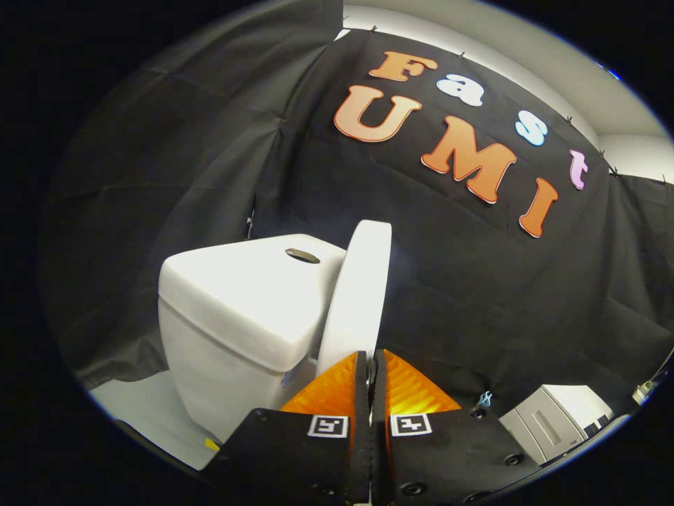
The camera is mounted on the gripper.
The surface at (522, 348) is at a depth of 88.9 cm.
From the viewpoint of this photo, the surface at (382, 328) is 103.3 cm away.
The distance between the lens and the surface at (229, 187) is 85.7 cm.
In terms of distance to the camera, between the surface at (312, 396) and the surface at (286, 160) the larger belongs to the surface at (286, 160).
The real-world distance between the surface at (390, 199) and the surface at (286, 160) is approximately 54.9 cm.
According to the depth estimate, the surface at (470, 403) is 98.1 cm from the camera.
